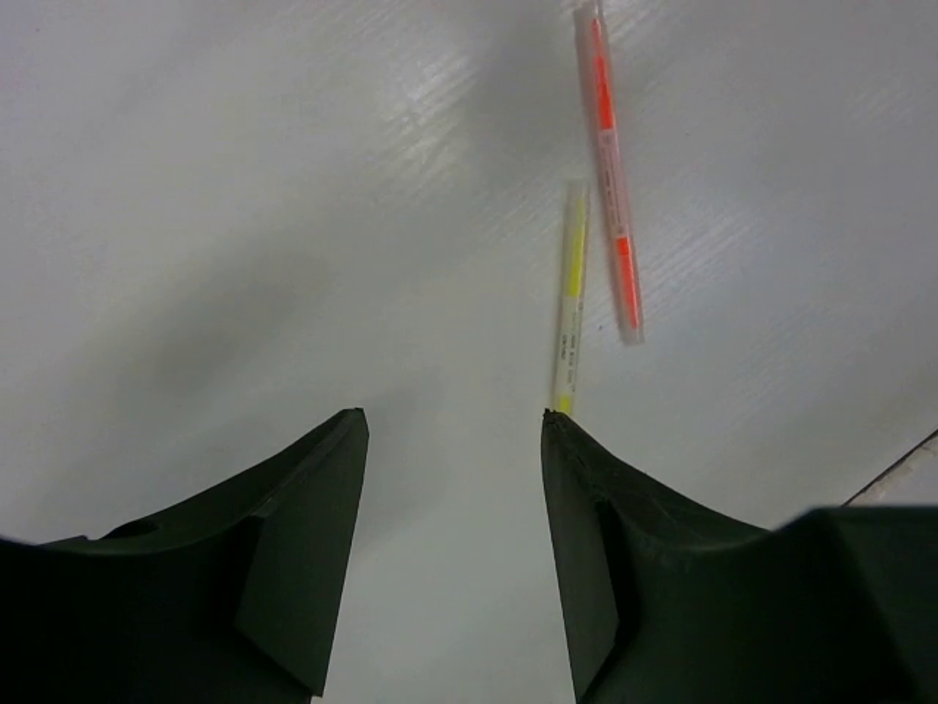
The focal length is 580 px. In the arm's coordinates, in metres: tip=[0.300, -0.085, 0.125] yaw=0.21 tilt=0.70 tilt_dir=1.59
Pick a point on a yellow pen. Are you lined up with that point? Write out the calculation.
Yellow pen: pixel (569, 294)
Spot straight below the gripper: (417, 346)
Offset right in the image ≈ 0.072 m
Offset up in the image ≈ 0.022 m
Image right, in the arm's axes = (cos(yaw), sin(yaw)) = (cos(0.21), sin(0.21)) = (0.978, 0.208)
Image up, in the arm's axes = (-sin(yaw), cos(yaw)) = (-0.208, 0.978)
Move = offset right × image right + offset up × image up = 0.072 × (0.978, 0.208) + 0.022 × (-0.208, 0.978) = (0.066, 0.036) m
Goal = tip + move = (0.300, -0.085) + (0.066, 0.036) = (0.366, -0.049) m
Length of the move = √(0.066² + 0.036²) = 0.075 m
Lined up (within 0.02 m)? 0.075 ≥ 0.02, so no
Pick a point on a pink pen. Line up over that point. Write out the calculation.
Pink pen: pixel (611, 176)
Spot straight below the gripper: (417, 346)
Offset right in the image ≈ 0.090 m
Offset up in the image ≈ 0.076 m
Image right, in the arm's axes = (cos(yaw), sin(yaw)) = (cos(0.21), sin(0.21)) = (0.978, 0.208)
Image up, in the arm's axes = (-sin(yaw), cos(yaw)) = (-0.208, 0.978)
Move = offset right × image right + offset up × image up = 0.090 × (0.978, 0.208) + 0.076 × (-0.208, 0.978) = (0.072, 0.093) m
Goal = tip + move = (0.300, -0.085) + (0.072, 0.093) = (0.372, 0.008) m
Length of the move = √(0.072² + 0.093²) = 0.118 m
Lined up to begin with (within 0.02 m)? 0.118 ≥ 0.02, so no
